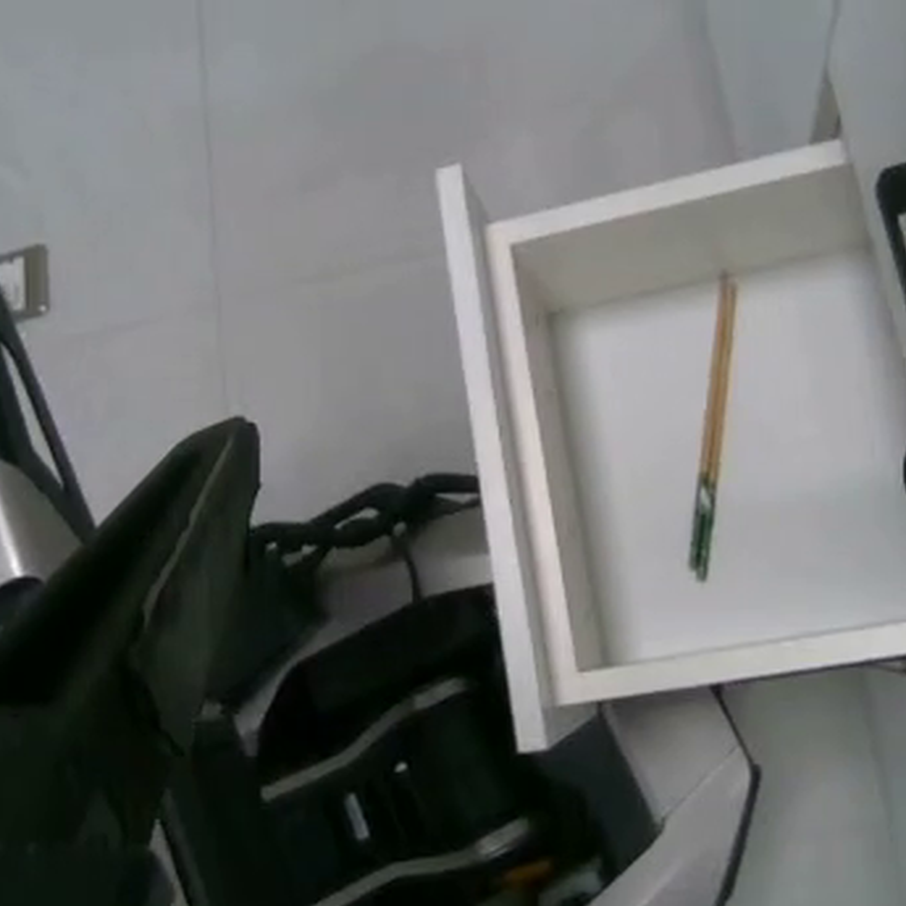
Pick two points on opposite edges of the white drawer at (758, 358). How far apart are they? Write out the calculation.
Physical size ≈ 32.9 cm
Endpoints: (718, 170), (824, 665)
Size in the image = √((824 - 718)² + (665 - 170)²) = 506 px
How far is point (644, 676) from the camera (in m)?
0.534
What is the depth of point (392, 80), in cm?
125.5
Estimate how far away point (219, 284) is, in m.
1.293
